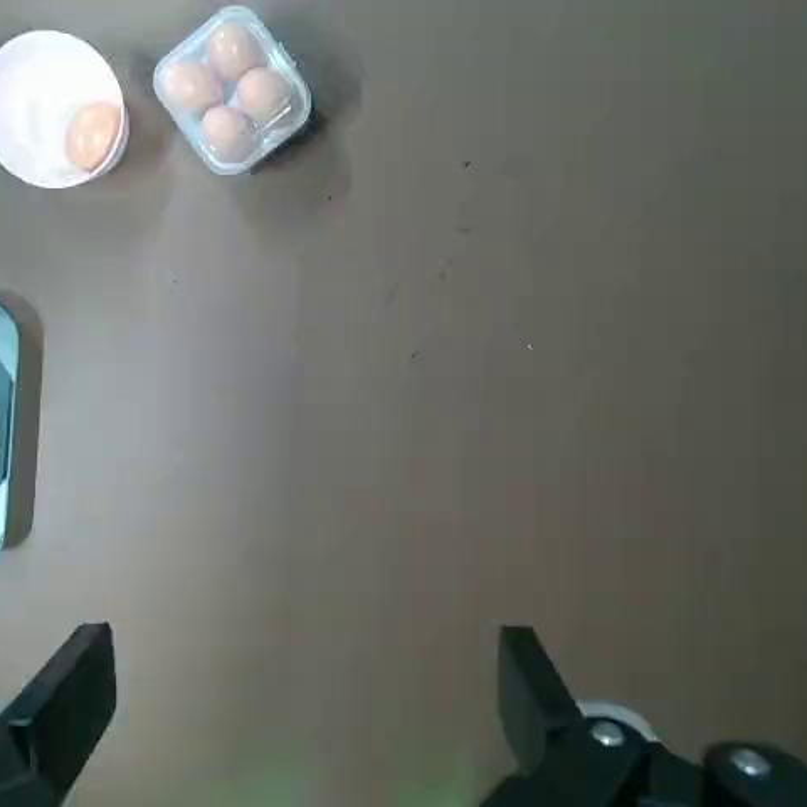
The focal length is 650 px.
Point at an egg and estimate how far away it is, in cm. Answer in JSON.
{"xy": [234, 51], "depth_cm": 49.1}
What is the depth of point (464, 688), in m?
0.64
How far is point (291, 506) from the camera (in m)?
0.61
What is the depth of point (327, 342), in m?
0.59
